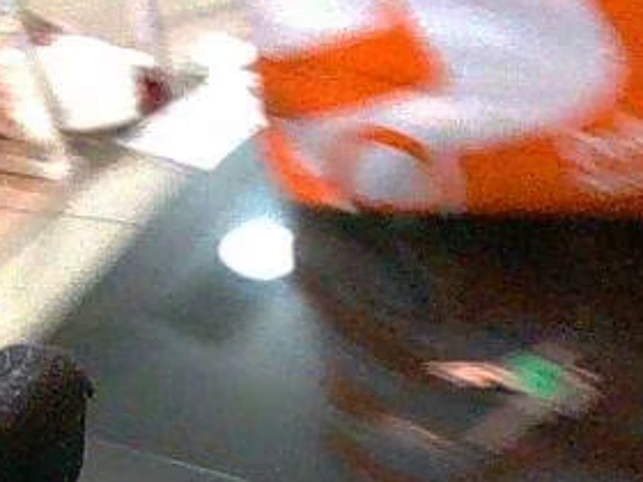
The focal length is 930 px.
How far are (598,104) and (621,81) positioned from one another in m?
0.014

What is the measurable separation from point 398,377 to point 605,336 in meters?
0.092

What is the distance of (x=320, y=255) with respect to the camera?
47.3cm

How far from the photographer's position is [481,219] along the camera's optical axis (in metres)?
0.477

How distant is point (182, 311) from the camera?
454 mm

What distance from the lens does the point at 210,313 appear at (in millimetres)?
450

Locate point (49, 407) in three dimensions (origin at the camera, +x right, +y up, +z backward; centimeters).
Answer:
(-2.7, -1.6, -8.9)

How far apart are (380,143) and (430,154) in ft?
0.084

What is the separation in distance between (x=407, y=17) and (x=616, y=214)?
13.9cm

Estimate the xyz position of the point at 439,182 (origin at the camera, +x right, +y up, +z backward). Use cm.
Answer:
(5.7, 2.8, -45.5)

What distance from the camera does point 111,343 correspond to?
0.443m

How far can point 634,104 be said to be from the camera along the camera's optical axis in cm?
39.8

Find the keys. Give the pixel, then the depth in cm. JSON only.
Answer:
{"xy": [517, 377], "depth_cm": 39.0}

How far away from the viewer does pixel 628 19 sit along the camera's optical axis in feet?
1.240

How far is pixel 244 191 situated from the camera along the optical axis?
0.525 metres
